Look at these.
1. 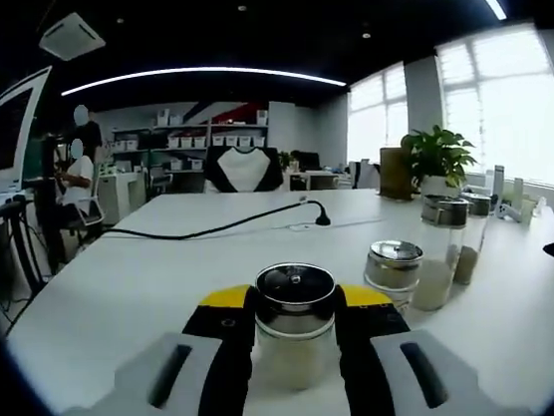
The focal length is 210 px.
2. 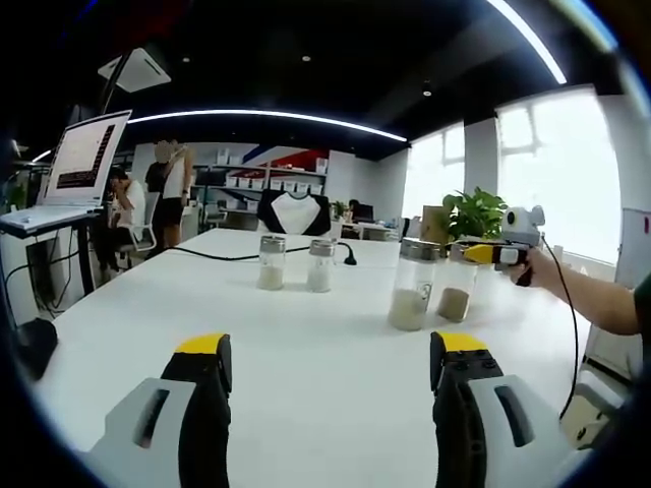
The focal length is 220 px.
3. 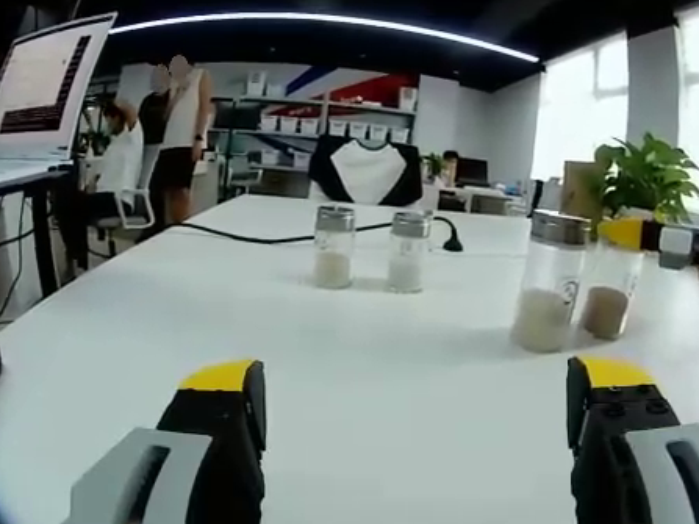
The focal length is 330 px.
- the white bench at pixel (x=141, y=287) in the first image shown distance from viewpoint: 8.4 inches
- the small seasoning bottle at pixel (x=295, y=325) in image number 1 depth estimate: 3.9 inches
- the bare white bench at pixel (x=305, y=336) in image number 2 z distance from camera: 9.2 inches
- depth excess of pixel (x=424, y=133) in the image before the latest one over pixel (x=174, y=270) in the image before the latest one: 118.7 inches
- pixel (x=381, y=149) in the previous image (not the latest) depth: 190.9 inches
